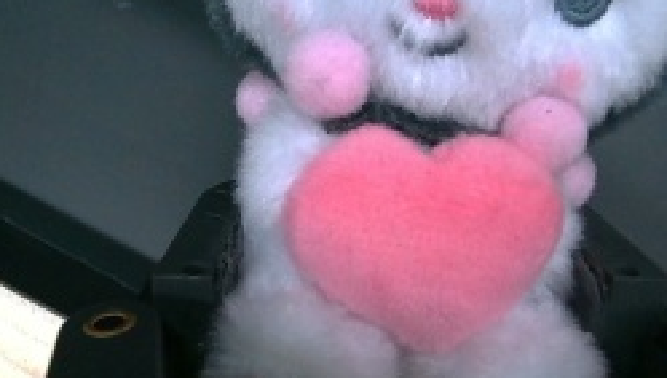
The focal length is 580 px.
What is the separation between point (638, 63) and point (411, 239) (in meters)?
0.034

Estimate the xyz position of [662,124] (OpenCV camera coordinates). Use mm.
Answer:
(74, -14, 131)

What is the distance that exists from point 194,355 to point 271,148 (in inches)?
1.16

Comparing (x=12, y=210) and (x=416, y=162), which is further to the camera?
(x=12, y=210)

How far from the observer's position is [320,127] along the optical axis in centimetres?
7.5

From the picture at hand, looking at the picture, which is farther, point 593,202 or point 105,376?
point 593,202

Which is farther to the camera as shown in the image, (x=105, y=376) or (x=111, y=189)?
(x=111, y=189)

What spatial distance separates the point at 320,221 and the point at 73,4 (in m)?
0.097

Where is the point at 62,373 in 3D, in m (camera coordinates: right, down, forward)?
(-0.029, 0.020, 0.061)

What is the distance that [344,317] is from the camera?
0.236ft

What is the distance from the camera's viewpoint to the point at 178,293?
0.247ft

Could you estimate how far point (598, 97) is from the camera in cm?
7.0

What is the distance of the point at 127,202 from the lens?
13.2 centimetres

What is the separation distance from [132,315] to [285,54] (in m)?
0.038

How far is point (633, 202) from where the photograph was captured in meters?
0.130

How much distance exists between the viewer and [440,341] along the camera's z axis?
7.0 cm

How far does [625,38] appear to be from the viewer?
0.221 ft

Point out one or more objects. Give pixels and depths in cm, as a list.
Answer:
- white plush toy [427,215]: 6.8 cm
